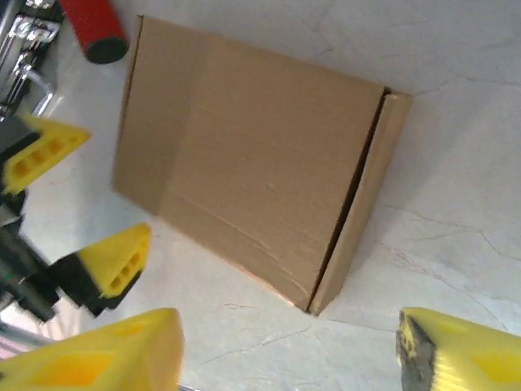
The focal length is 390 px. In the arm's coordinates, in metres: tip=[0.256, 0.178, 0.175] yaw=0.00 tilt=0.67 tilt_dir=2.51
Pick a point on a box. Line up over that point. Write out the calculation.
Box: at (259, 149)
Spot straight below the gripper: (440, 217)
Error right in the image ~ -0.093 m
Error up in the image ~ 0.042 m
Image right, in the arm's axes = (cos(yaw), sin(yaw)) = (cos(0.00), sin(0.00)) = (1.000, 0.000)
Image up, in the arm's axes = (-sin(yaw), cos(yaw)) = (0.000, 1.000)
Move = error right * image right + error up * image up = -0.093 * (1.000, 0.000) + 0.042 * (0.000, 1.000) = (-0.093, 0.042) m
Target = tip + move = (0.256, 0.178) + (-0.093, 0.042) = (0.163, 0.220) m
Distance to move = sqrt((-0.093)**2 + 0.042**2) = 0.102 m
Lined up before the move (within 0.02 m)? 0.102 >= 0.02, so no
